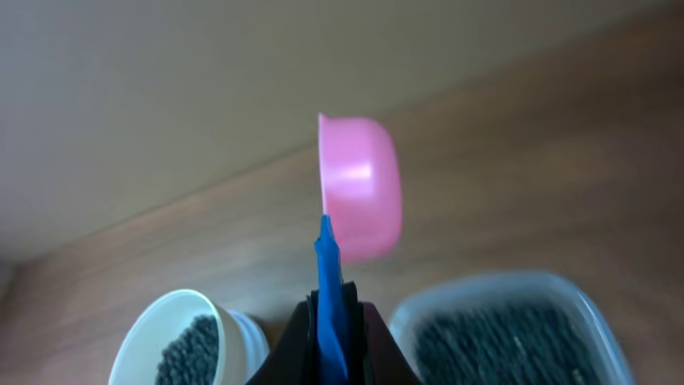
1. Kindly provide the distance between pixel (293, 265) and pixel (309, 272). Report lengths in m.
It comes to 0.030 meters.
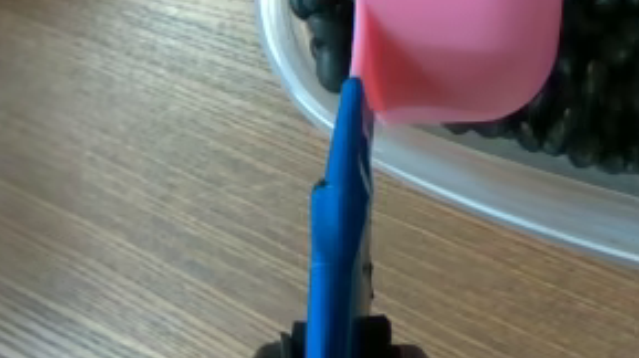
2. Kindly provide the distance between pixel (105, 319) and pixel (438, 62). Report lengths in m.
It comes to 0.194 meters.
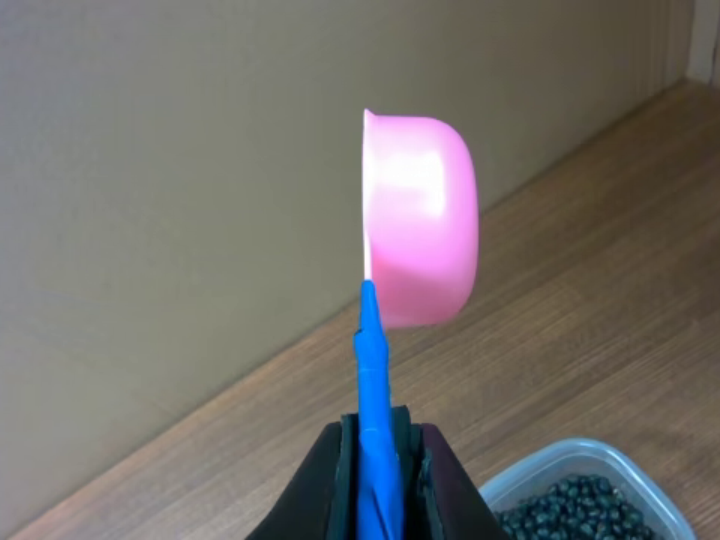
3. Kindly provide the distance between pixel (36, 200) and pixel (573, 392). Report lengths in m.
It comes to 0.480 meters.
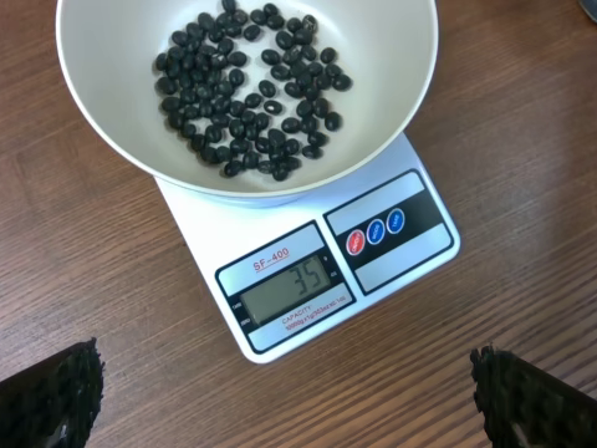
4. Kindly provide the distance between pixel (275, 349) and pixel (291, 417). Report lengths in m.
It comes to 0.046 meters.
